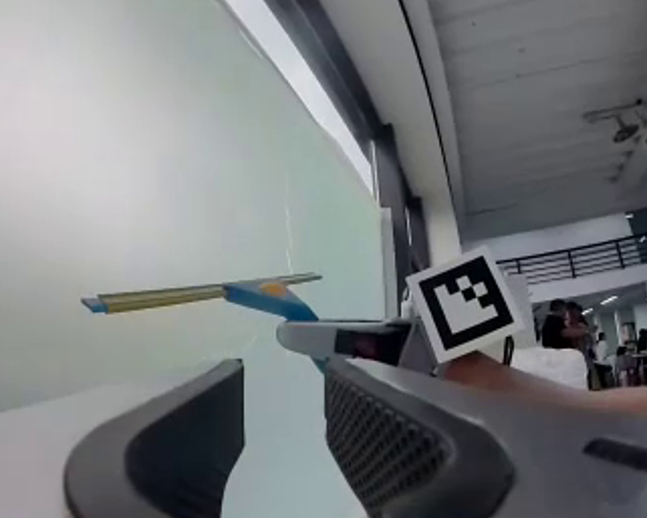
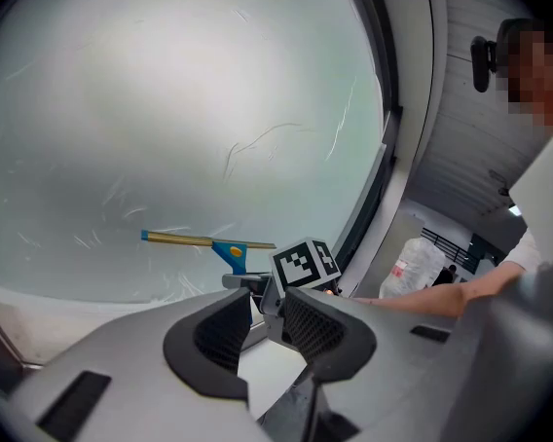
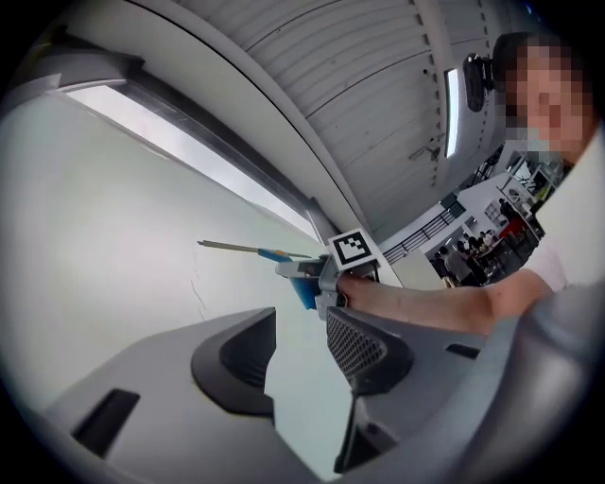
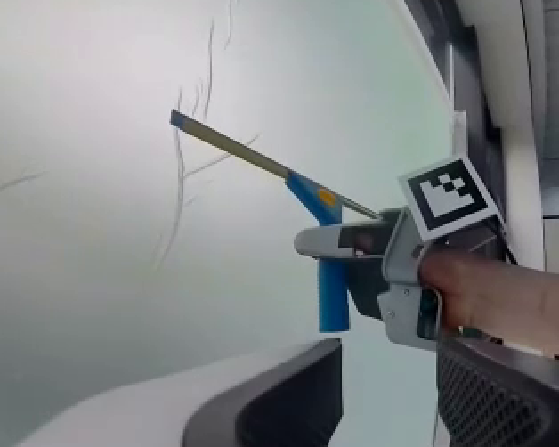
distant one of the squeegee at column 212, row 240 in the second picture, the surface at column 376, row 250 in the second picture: surface at column 376, row 250 in the second picture
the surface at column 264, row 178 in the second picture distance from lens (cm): 31.9
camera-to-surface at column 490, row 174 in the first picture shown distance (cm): 261.7
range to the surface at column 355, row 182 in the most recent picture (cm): 39.8
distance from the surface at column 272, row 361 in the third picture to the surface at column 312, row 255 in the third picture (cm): 54.4
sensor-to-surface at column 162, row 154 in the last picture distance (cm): 22.8
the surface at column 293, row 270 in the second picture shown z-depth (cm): 18.9
